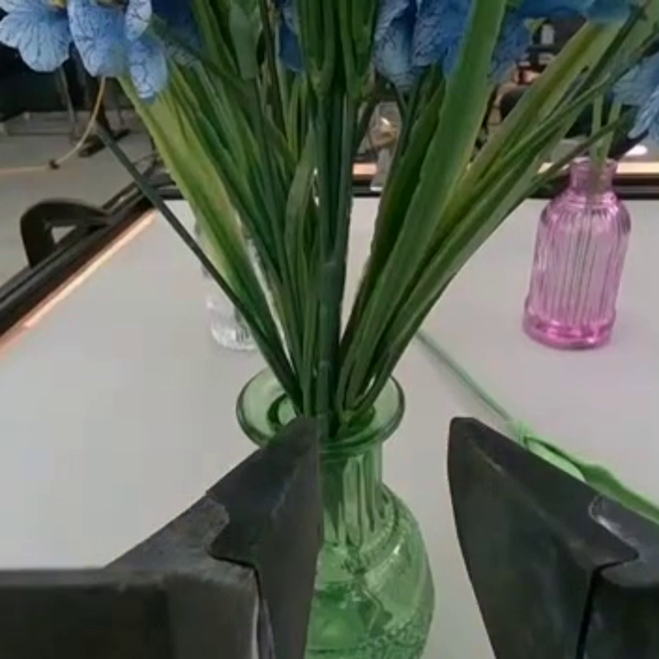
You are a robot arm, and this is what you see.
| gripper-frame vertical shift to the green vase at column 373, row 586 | Down by 85 millimetres |
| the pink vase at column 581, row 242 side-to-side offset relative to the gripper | Right by 160 millimetres |
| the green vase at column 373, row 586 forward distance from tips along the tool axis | 60 millimetres |
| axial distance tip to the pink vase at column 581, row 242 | 311 millimetres |
